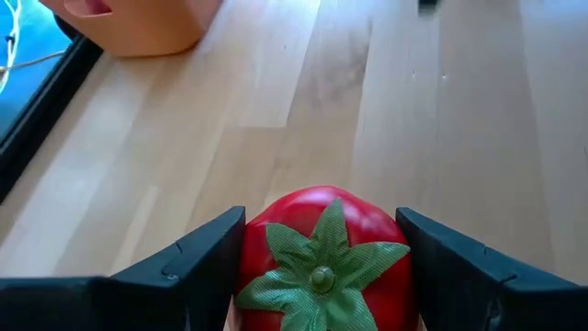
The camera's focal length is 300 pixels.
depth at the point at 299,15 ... 25 centimeters
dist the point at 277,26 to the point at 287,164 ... 14 centimeters
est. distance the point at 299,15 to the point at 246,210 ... 17 centimeters
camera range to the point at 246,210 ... 18 centimeters
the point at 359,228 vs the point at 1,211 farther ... the point at 1,211
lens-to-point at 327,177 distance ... 17 centimeters
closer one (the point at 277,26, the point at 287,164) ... the point at 287,164
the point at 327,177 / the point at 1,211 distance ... 27 centimeters
